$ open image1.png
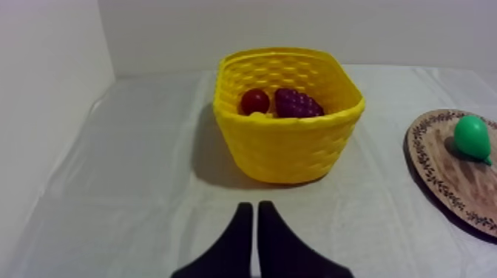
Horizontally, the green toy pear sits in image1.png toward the right.
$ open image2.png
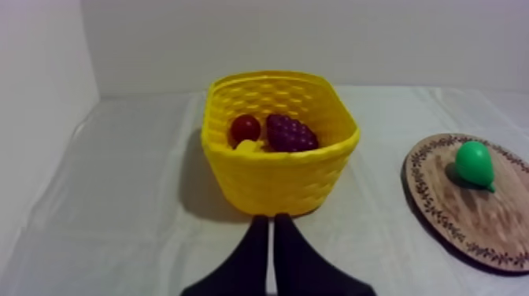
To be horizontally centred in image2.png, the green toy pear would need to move left.
